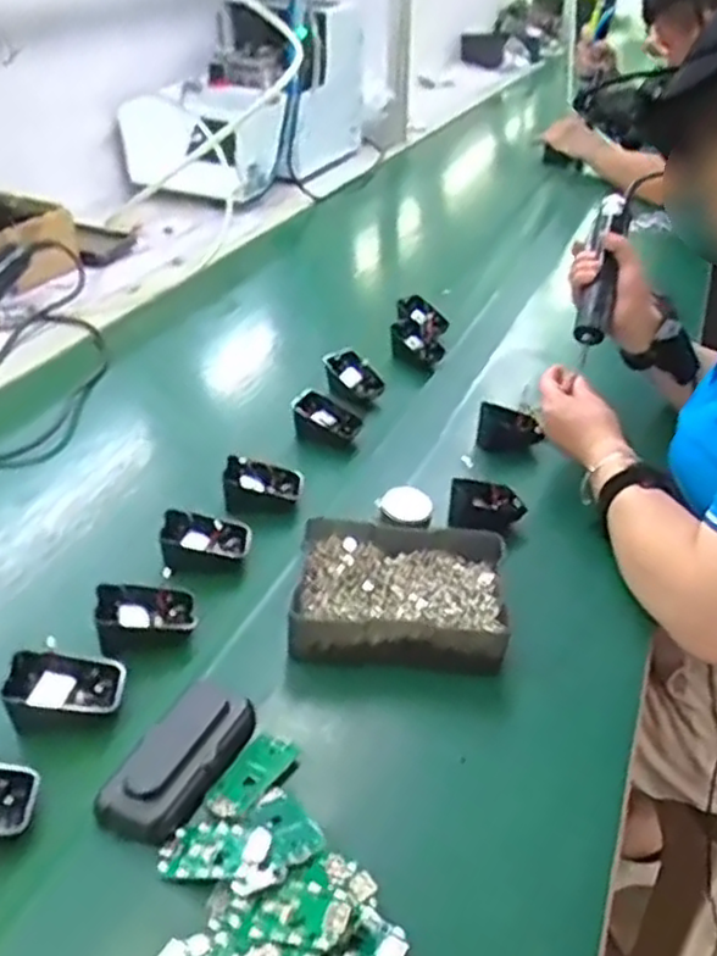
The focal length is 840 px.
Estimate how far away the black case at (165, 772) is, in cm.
51.0
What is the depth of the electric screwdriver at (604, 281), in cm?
92.0
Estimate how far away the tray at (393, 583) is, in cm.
64.2
